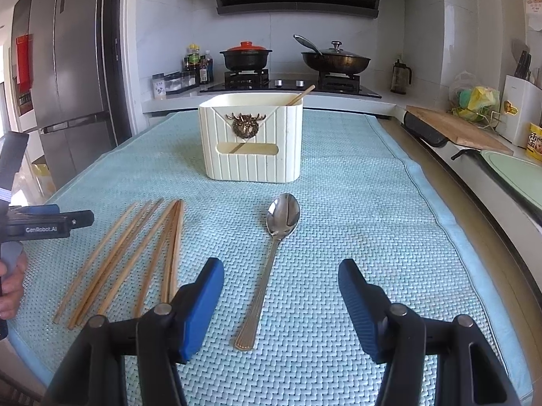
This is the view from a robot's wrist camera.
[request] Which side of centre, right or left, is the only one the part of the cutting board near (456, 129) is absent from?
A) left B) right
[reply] A
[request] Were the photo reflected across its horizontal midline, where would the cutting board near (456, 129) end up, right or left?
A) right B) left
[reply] A
